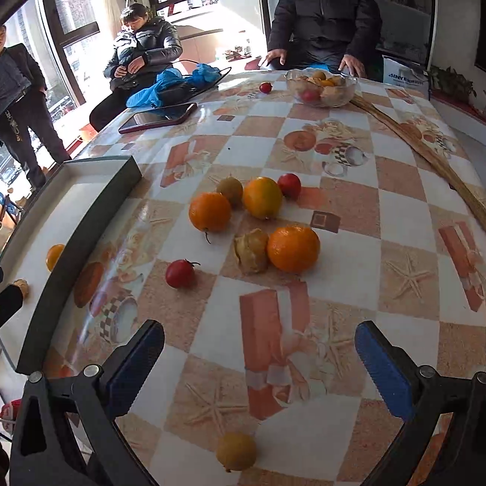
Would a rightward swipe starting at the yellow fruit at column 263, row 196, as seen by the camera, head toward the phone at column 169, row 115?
no
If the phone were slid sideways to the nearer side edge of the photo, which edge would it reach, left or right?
left
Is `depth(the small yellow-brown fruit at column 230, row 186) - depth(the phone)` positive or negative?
negative
